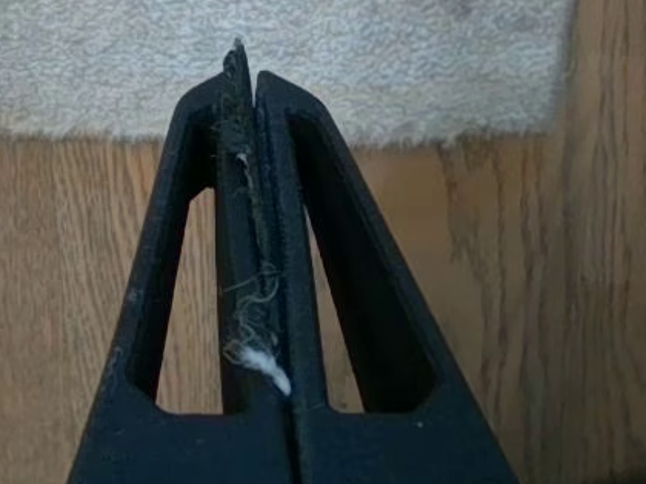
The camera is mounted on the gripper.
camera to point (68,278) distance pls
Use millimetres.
Around 503 millimetres.
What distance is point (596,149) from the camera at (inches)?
The depth is 19.7 inches.
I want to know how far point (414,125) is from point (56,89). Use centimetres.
Approximately 16.3 centimetres.
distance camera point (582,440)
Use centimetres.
Somewhere near 58.7 centimetres.
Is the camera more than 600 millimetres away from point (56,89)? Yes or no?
no
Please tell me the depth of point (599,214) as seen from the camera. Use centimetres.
51.8 centimetres, roughly.
